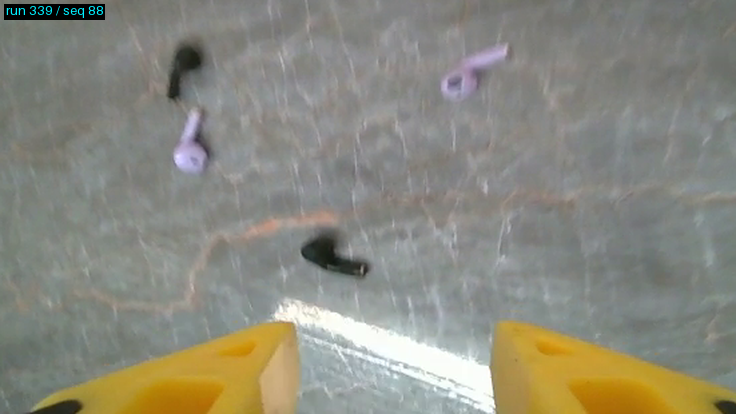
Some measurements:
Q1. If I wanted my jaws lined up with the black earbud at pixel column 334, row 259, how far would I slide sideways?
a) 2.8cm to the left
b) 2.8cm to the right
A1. a) 2.8cm to the left

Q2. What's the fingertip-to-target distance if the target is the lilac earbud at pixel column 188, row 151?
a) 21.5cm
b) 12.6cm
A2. a) 21.5cm

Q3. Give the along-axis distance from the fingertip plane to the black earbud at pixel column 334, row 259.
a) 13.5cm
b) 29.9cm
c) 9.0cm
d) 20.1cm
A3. a) 13.5cm

